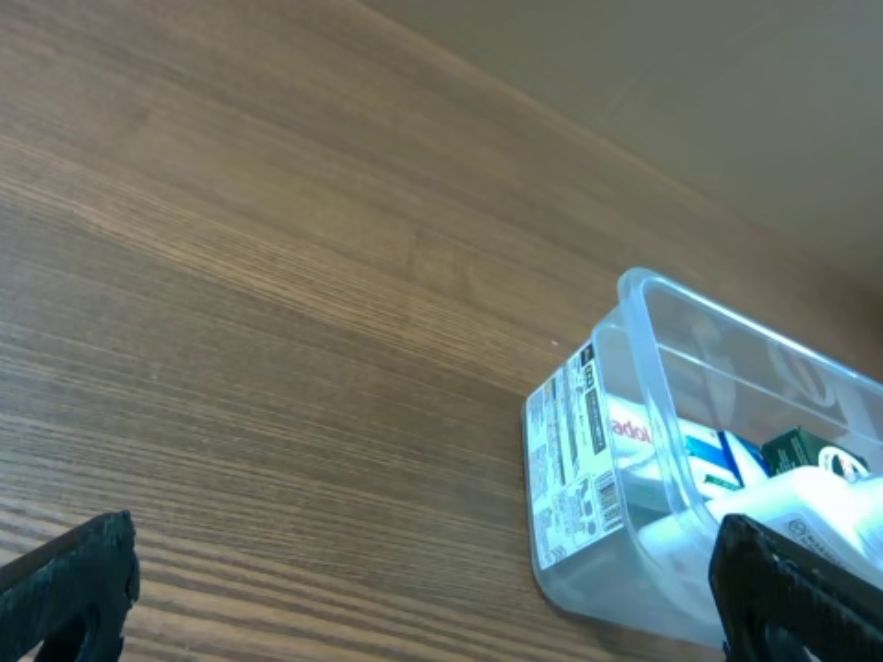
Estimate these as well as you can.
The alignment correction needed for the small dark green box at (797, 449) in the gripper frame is 206 mm right and 134 mm down.
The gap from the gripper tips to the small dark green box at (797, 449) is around 317 mm.
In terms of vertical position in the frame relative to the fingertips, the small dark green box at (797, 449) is further up.
